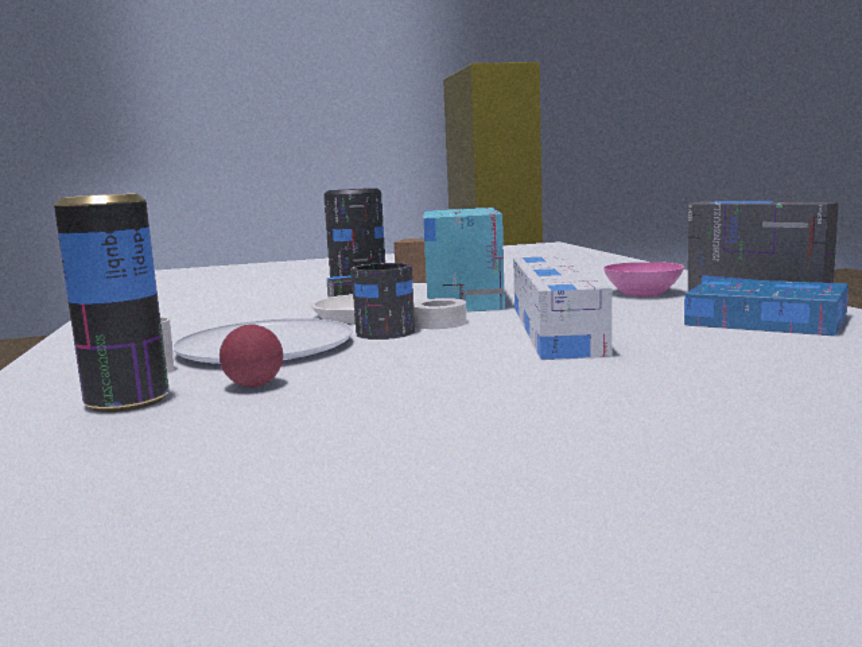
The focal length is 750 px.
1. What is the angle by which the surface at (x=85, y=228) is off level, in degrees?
90
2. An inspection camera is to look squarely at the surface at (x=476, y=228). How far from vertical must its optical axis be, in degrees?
90
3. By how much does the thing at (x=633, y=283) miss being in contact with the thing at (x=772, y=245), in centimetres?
0.8
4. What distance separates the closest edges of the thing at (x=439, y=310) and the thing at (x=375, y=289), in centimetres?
0.6
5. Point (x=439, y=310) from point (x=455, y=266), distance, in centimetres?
8.3
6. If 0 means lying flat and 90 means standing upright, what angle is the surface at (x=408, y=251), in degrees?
90
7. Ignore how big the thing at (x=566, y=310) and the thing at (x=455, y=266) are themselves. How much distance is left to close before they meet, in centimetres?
1.0
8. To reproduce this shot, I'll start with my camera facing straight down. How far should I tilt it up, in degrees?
78
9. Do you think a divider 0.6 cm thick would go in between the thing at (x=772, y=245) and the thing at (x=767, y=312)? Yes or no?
yes
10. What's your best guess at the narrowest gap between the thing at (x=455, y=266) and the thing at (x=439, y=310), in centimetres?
2.5
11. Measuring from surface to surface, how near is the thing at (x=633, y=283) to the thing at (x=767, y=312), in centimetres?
5.9
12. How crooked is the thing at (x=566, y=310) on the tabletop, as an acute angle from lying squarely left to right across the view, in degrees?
89
